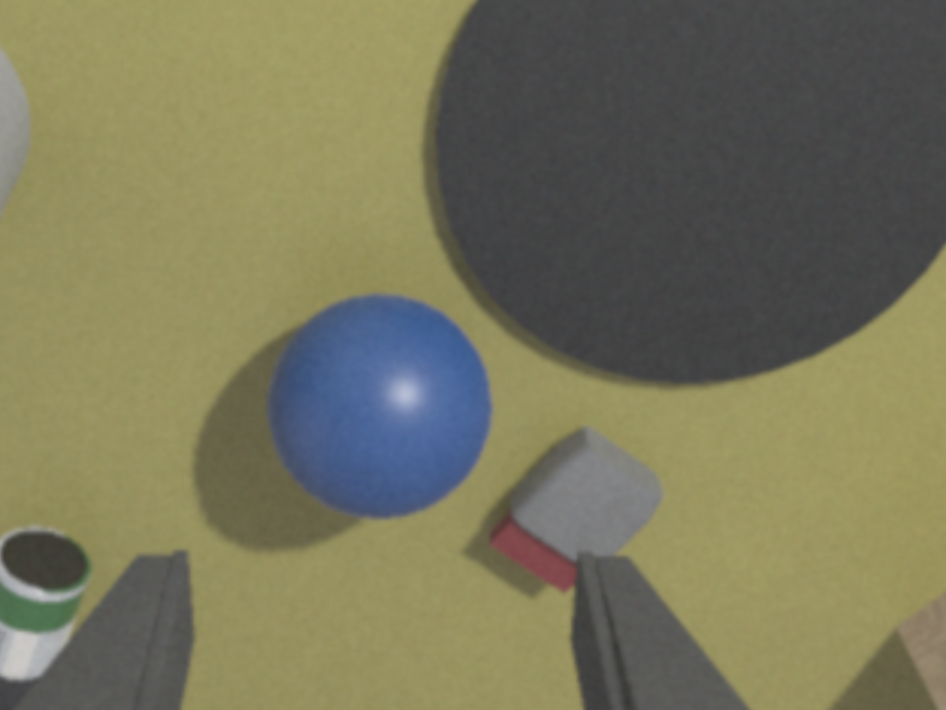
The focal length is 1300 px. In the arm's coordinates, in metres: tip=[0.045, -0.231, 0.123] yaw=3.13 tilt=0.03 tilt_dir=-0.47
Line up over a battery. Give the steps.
Battery: at (7, 642)
Going straight down, the gripper lands at: (402, 89)
Gap right in the image ≈ -0.084 m
Gap up in the image ≈ -0.115 m
Image right, in the arm's axes = (cos(yaw), sin(yaw)) = (cos(3.13), sin(3.13)) = (-1.000, 0.012)
Image up, in the arm's axes = (-sin(yaw), cos(yaw)) = (-0.012, -1.000)
Move = gap right × image right + gap up × image up = -0.084 × (-1.000, 0.012) + (-0.115) × (-0.012, -1.000) = (0.085, 0.114) m
New position = tip + move = (0.045, -0.231) + (0.085, 0.114) = (0.130, -0.117) m
Length of the move = √(0.085² + 0.114²) = 0.142 m
Already lined up (within 0.02 m)? 0.142 ≥ 0.02, so no
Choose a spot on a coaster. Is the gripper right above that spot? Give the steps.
Coaster: at (714, 119)
Going straight down, the gripper lands at: (402, 89)
Gap right in the image ≈ 0.058 m
Gap up in the image ≈ -0.004 m
Image right, in the arm's axes = (cos(yaw), sin(yaw)) = (cos(3.13), sin(3.13)) = (-1.000, 0.012)
Image up, in the arm's axes = (-sin(yaw), cos(yaw)) = (-0.012, -1.000)
Move = gap right × image right + gap up × image up = 0.058 × (-1.000, 0.012) + (-0.004) × (-0.012, -1.000) = (-0.058, 0.005) m
New position = tip + move = (0.045, -0.231) + (-0.058, 0.005) = (-0.013, -0.226) m
Length of the move = √((-0.058)² + 0.005²) = 0.058 m
Lined up (within 0.02 m)? 0.058 ≥ 0.02, so no
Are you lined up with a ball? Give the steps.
Ball: at (379, 406)
Going straight down, the gripper lands at: (402, 89)
Gap right in the image ≈ -0.003 m
Gap up in the image ≈ -0.045 m
Image right, in the arm's axes = (cos(yaw), sin(yaw)) = (cos(3.13), sin(3.13)) = (-1.000, 0.012)
Image up, in the arm's axes = (-sin(yaw), cos(yaw)) = (-0.012, -1.000)
Move = gap right × image right + gap up × image up = -0.003 × (-1.000, 0.012) + (-0.045) × (-0.012, -1.000) = (0.004, 0.045) m
New position = tip + move = (0.045, -0.231) + (0.004, 0.045) = (0.049, -0.186) m
Length of the move = √(0.004² + 0.045²) = 0.045 m
Lined up (within 0.02 m)? 0.045 ≥ 0.02, so no
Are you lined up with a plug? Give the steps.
Plug: at (575, 506)
Going straight down, the gripper lands at: (402, 89)
Gap right in the image ≈ 0.036 m
Gap up in the image ≈ -0.085 m
Image right, in the arm's axes = (cos(yaw), sin(yaw)) = (cos(3.13), sin(3.13)) = (-1.000, 0.012)
Image up, in the arm's axes = (-sin(yaw), cos(yaw)) = (-0.012, -1.000)
Move = gap right × image right + gap up × image up = 0.036 × (-1.000, 0.012) + (-0.085) × (-0.012, -1.000) = (-0.035, 0.085) m
New position = tip + move = (0.045, -0.231) + (-0.035, 0.085) = (0.010, -0.146) m
Length of the move = √((-0.035)² + 0.085²) = 0.092 m
Lined up (within 0.02 m)? 0.092 ≥ 0.02, so no
